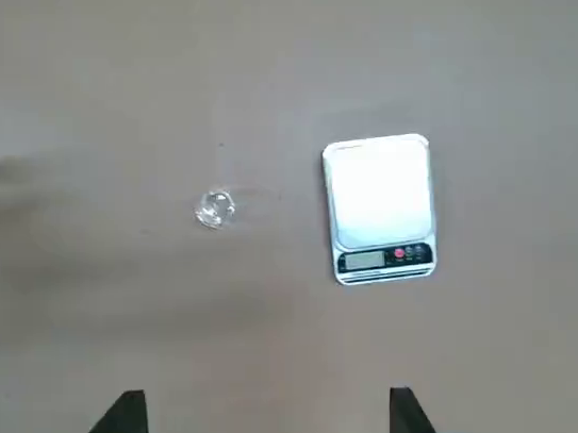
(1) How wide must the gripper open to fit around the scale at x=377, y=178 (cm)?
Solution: 14.3 cm
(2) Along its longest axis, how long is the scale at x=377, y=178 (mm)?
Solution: 202 mm
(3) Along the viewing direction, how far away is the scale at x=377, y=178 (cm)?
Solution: 56.0 cm
